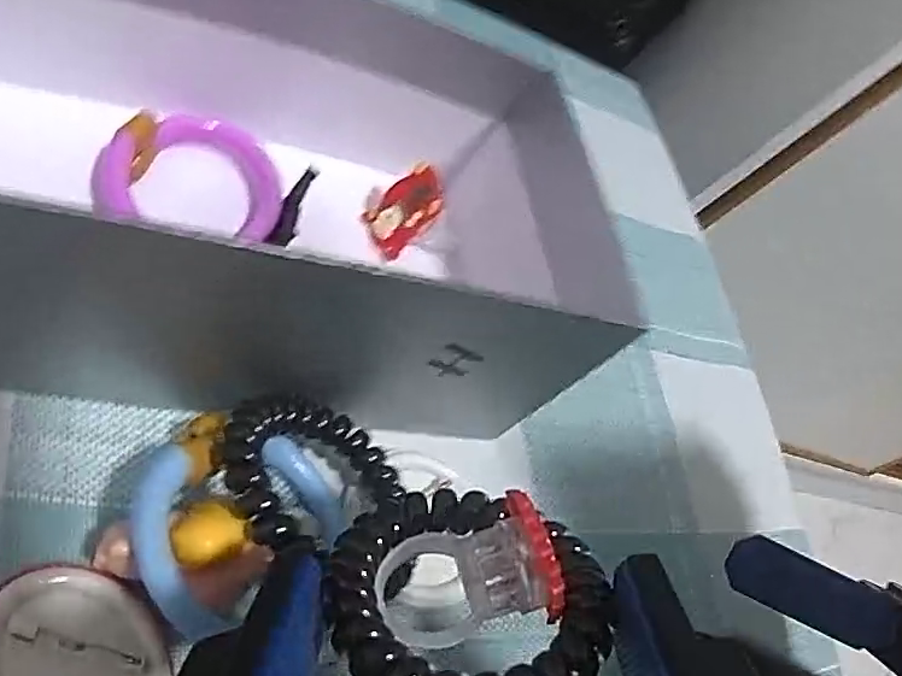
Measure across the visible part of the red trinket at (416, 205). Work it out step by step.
Physical span: about 2.7 cm
Opposite edges: (369, 236), (444, 187)
Span in pixels = sqrt((444 - 369)^2 + (236 - 187)^2) = 90 px
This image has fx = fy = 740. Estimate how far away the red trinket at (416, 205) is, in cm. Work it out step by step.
Distance = focal length * physical span / span in pixels = 740 * 2.7 / 90 = 22.2 cm
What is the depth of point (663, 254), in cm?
32.1
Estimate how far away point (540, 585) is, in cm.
12.1
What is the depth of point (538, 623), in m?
0.19
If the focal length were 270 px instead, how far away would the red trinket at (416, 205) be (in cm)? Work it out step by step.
Distance = focal length * physical span / span in pixels = 270 * 2.7 / 90 = 8.1 cm
